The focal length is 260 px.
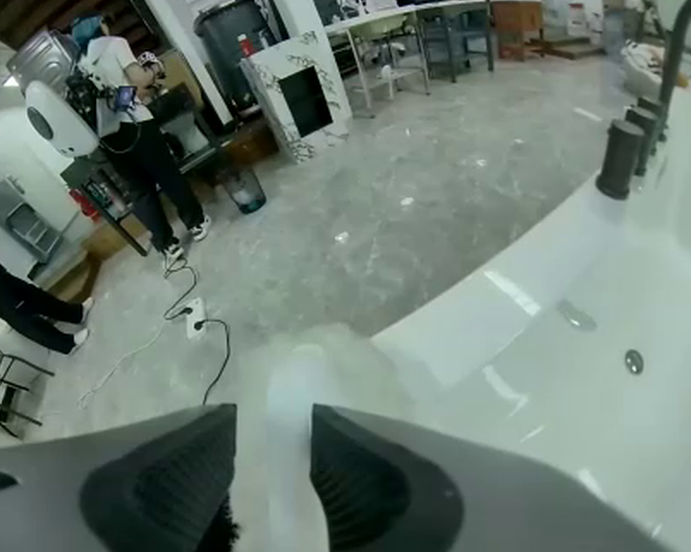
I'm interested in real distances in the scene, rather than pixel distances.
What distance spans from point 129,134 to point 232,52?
1.391 meters

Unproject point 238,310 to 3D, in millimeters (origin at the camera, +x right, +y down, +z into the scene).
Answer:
(-453, 150, 1038)

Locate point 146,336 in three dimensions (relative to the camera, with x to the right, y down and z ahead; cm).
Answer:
(-99.1, 31.5, 104.8)

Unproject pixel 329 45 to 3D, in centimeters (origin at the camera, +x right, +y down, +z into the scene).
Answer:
(-2.0, -184.1, 172.2)

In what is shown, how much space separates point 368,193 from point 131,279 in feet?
5.562

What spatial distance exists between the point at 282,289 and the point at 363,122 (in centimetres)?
168.7

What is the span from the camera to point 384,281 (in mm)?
978

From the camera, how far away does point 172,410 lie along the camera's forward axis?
30.40 inches

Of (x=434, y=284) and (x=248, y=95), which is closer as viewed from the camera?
(x=434, y=284)

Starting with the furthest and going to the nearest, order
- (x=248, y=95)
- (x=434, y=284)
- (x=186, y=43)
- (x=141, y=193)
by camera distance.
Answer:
1. (x=248, y=95)
2. (x=186, y=43)
3. (x=141, y=193)
4. (x=434, y=284)

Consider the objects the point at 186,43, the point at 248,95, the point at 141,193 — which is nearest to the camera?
the point at 141,193

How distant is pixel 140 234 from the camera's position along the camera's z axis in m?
1.860

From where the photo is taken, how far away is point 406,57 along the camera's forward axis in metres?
2.196

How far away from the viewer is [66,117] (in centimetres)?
56.5

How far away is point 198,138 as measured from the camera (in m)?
1.922

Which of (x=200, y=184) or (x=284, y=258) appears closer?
(x=284, y=258)

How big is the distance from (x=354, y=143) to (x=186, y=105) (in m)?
1.156

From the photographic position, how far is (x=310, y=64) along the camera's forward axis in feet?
4.686

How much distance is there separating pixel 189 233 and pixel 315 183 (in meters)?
0.956

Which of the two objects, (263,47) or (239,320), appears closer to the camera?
(239,320)

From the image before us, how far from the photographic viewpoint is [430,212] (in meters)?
1.157

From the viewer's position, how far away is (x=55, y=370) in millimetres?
1013

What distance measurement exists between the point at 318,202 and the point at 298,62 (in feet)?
3.148
